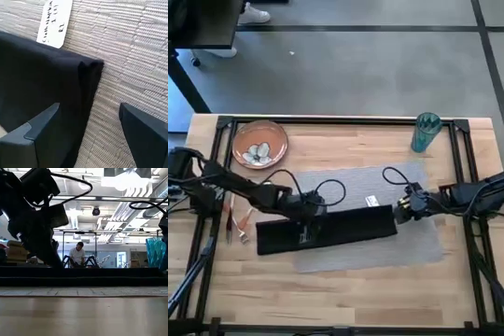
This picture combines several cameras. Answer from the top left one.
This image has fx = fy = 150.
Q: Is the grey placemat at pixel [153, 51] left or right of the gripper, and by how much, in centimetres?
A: 3.9 centimetres to the right
